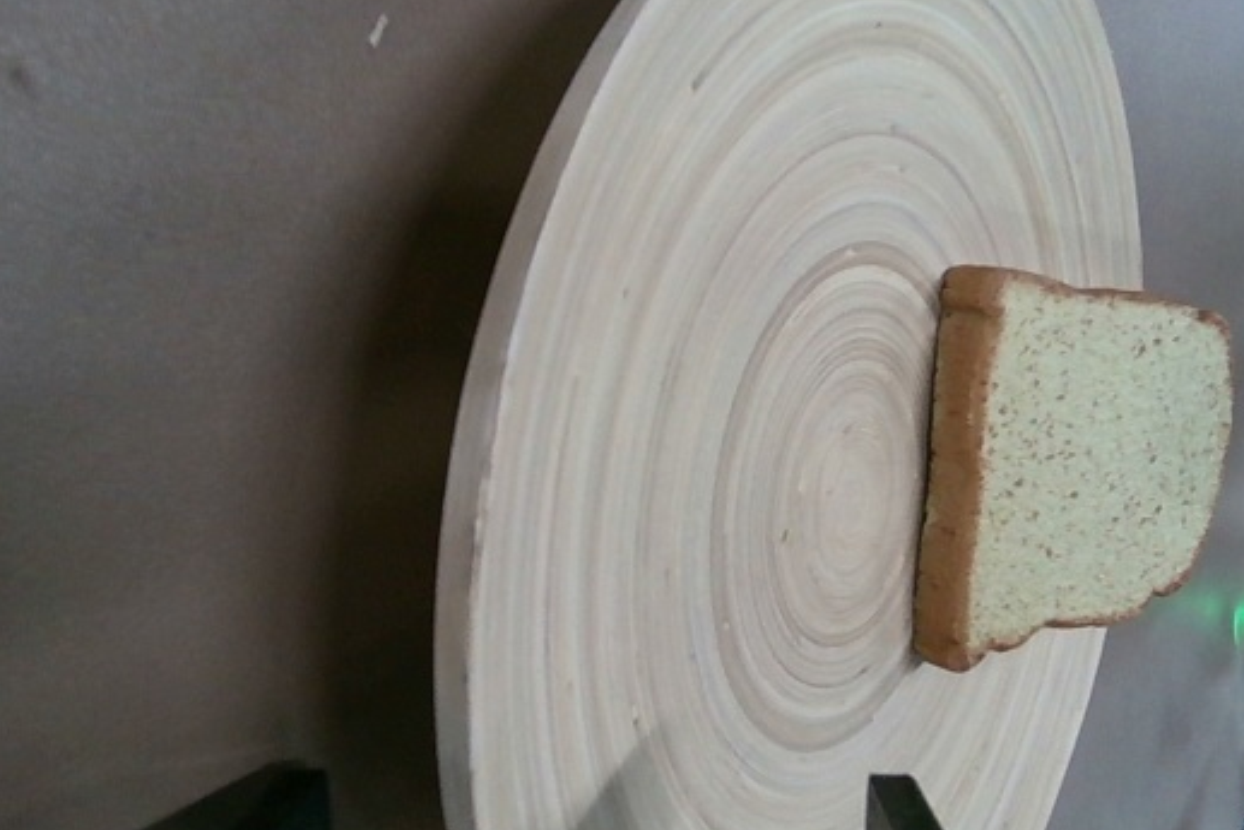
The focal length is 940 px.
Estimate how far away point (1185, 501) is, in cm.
32.4
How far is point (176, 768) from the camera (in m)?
0.129
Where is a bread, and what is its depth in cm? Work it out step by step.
Location: (1081, 398)
Opposite edges: (1062, 623), (1091, 290)
Span in pixels = sqrt((1091 - 1062)^2 + (623 - 290)^2) = 334 px
True span ≈ 10.4 cm
Distance = focal length * true span / span in pixels = 940 * 10.4 / 334 = 29.3 cm
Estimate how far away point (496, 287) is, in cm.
11.8
